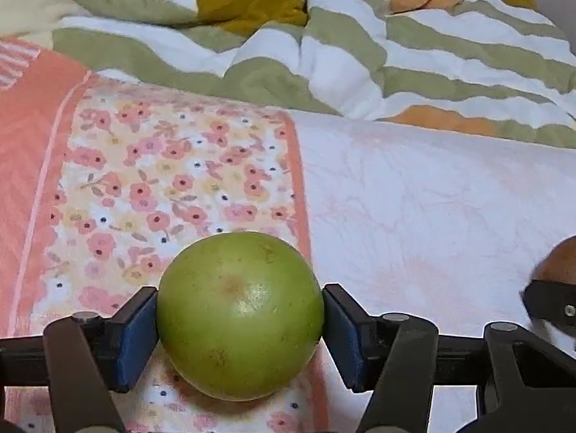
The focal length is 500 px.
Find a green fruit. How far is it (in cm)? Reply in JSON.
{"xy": [240, 302], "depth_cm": 12.4}
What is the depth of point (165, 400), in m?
0.156
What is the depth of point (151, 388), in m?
0.158
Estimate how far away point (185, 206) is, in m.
0.206
